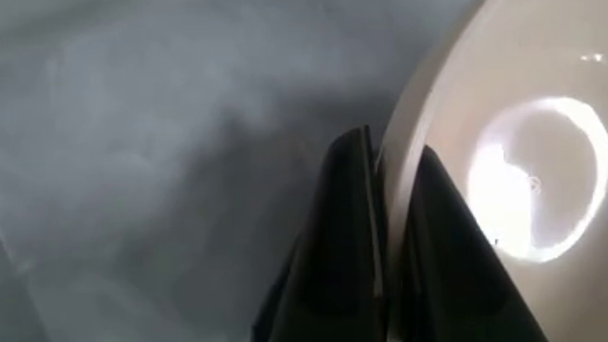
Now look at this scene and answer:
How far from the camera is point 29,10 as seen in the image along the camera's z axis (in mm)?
450

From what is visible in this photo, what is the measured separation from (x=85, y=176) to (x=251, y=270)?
0.785ft

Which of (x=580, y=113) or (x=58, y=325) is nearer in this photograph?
(x=580, y=113)

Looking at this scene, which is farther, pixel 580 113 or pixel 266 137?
pixel 266 137

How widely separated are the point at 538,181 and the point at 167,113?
587 mm

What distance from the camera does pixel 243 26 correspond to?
68.3 centimetres

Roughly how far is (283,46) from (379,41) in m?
0.13

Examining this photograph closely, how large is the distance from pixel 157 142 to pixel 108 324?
24.3 cm

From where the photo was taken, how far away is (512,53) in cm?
12.7

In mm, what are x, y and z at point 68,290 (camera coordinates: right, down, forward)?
(-291, 149, 693)

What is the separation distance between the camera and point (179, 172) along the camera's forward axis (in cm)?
69.5

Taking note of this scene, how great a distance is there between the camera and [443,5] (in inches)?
28.38

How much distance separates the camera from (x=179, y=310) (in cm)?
72.6

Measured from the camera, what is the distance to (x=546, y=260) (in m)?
0.15

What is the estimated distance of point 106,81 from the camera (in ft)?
2.18

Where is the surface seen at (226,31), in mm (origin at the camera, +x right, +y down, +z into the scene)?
(-94, -172, 680)

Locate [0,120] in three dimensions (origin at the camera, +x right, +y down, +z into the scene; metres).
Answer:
(-0.349, -0.058, 0.651)

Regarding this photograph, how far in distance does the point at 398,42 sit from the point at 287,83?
158 millimetres

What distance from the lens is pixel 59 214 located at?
0.68m

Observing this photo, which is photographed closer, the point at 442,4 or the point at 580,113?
the point at 580,113

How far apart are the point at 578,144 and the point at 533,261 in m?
0.04
